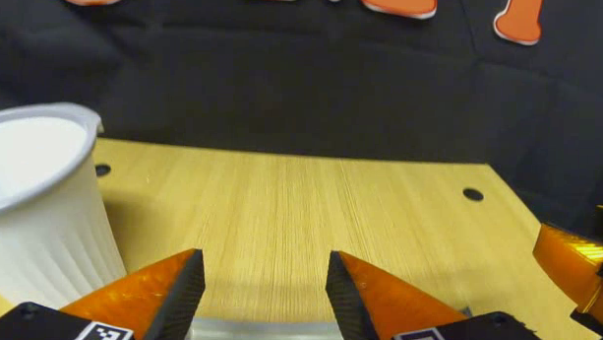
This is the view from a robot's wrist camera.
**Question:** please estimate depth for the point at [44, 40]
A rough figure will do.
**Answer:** Roughly 37 cm

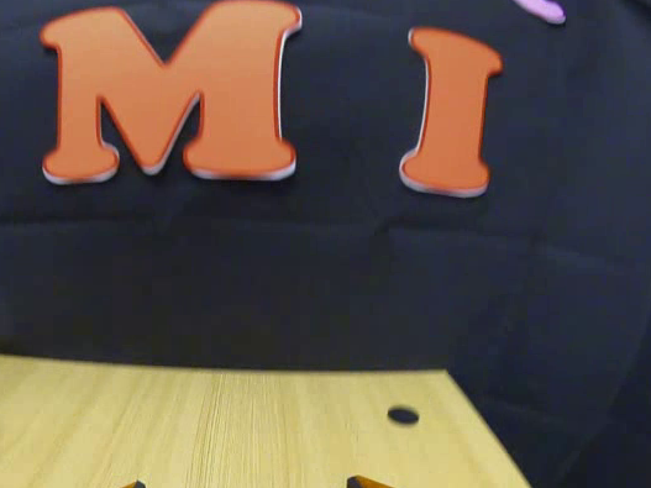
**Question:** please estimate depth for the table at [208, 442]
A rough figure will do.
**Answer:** Roughly 41 cm

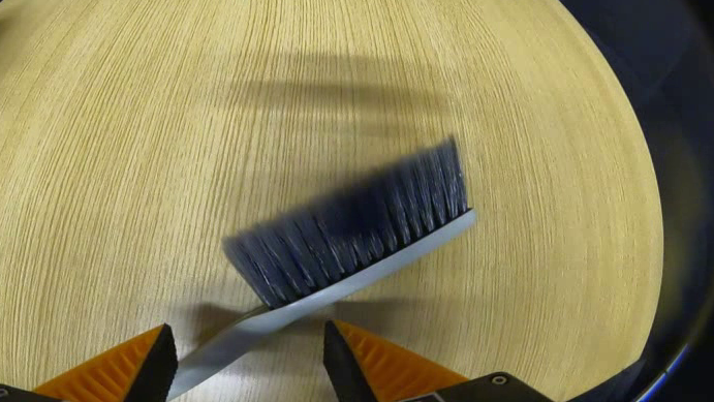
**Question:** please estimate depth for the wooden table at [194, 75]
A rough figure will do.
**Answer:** Roughly 18 cm

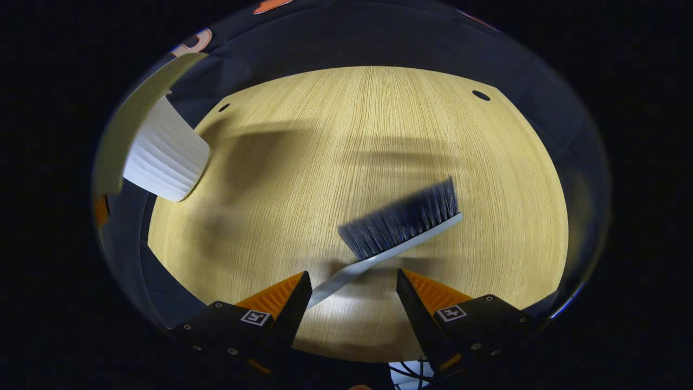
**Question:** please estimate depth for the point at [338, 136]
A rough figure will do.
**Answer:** Roughly 23 cm

